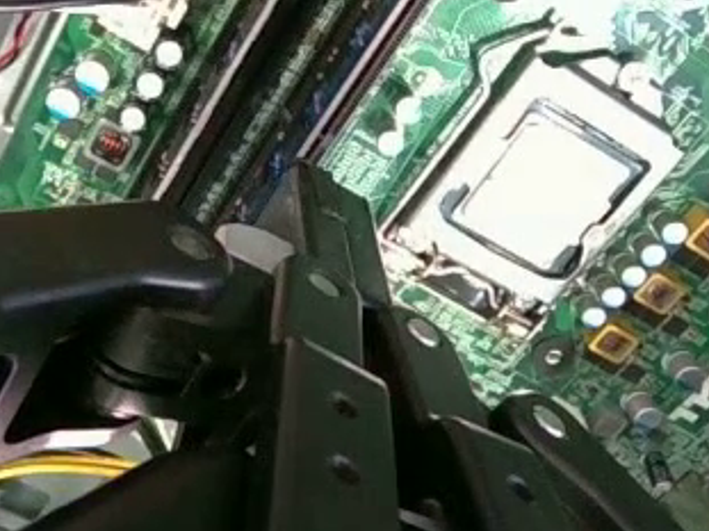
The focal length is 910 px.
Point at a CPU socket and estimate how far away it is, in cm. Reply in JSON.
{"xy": [552, 160], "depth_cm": 21.6}
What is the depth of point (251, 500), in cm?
8.1
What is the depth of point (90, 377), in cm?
11.3
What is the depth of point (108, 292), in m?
0.104
